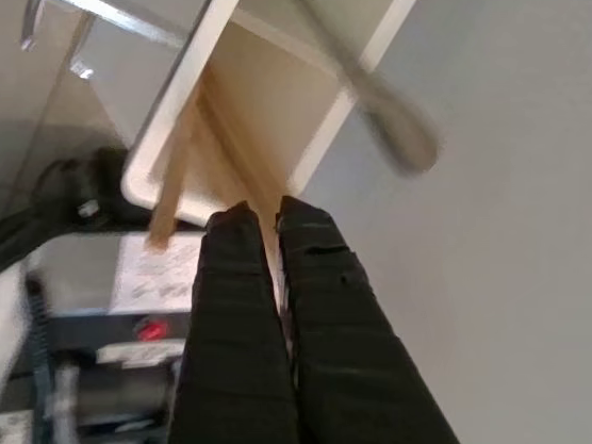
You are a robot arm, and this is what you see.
How far off is the surface at <208, 120> from the surface at <527, 186>?
=> 11.9 centimeters
distance camera the surface at <361, 37>
=> 28.5 centimeters
Between the surface at <126, 93> and the surface at <527, 186>, which is at greater depth?
=> the surface at <126, 93>
how far is the surface at <511, 170> from the surface at <167, 302> in real life
=> 52.8 centimeters
